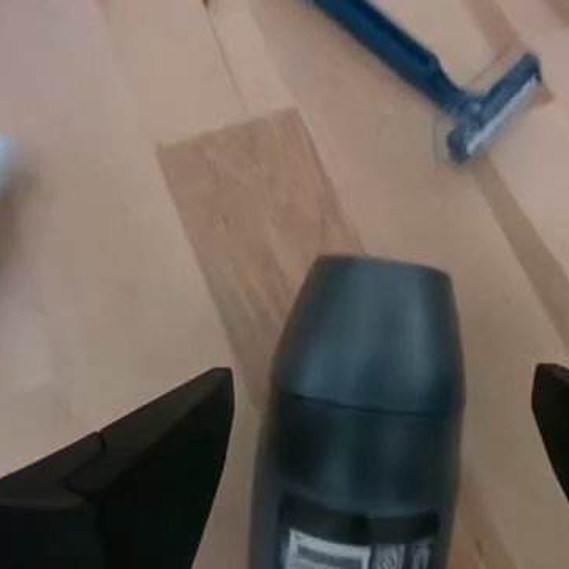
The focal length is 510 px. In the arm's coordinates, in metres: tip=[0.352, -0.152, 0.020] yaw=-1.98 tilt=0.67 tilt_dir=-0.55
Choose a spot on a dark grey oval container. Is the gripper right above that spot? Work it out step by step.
Dark grey oval container: at (359, 402)
Going straight down, the gripper lands at: (390, 379)
Gap right in the picture: about -0.008 m
Gap up in the picture: about -0.006 m
Picture right, in the arm's axes = (cos(yaw), sin(yaw)) = (cos(-1.98), sin(-1.98)) = (-0.398, -0.917)
Picture up, in the arm's axes = (-sin(yaw), cos(yaw)) = (0.917, -0.398)
Move = gap right * picture right + gap up * picture up = -0.008 * (-0.398, -0.917) + (-0.006) * (0.917, -0.398) = (-0.002, 0.010) m
Target = tip + move = (0.352, -0.152) + (-0.002, 0.010) = (0.350, -0.142) m
Distance to move = sqrt((-0.002)^2 + 0.010^2) = 0.010 m
Lined up (within 0.02 m)? 0.010 < 0.02, so yes
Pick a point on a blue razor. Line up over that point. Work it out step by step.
Blue razor: at (443, 79)
Going straight down, the gripper lands at: (390, 379)
Gap right in the picture: about 0.027 m
Gap up in the picture: about 0.106 m
Picture right, in the arm's axes = (cos(yaw), sin(yaw)) = (cos(-1.98), sin(-1.98)) = (-0.398, -0.917)
Picture up, in the arm's axes = (-sin(yaw), cos(yaw)) = (0.917, -0.398)
Move = gap right * picture right + gap up * picture up = 0.027 * (-0.398, -0.917) + 0.106 * (0.917, -0.398) = (0.086, -0.067) m
Target = tip + move = (0.352, -0.152) + (0.086, -0.067) = (0.438, -0.219) m
Distance to move = sqrt(0.086^2 + (-0.067)^2) = 0.109 m
Lined up before moving (within 0.02 m)? 0.109 >= 0.02, so no
